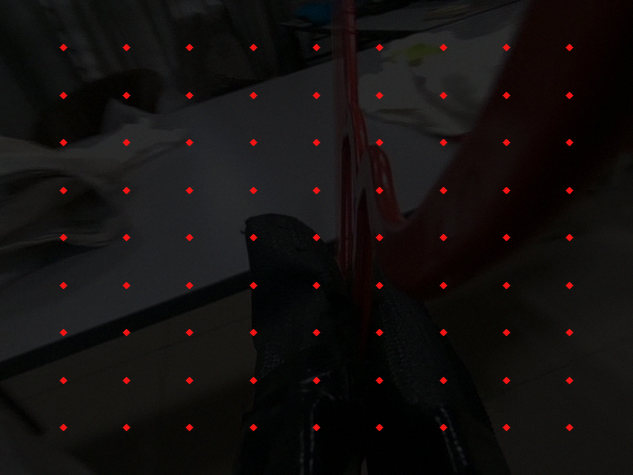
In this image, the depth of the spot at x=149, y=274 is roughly 31.1 cm.
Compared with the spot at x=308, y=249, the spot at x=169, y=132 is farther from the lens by 56.3 cm.
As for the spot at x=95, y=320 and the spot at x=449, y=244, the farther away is the spot at x=95, y=320.
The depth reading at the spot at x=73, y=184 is 36.2 cm.
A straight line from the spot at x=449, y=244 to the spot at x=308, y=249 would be 3.3 cm long.
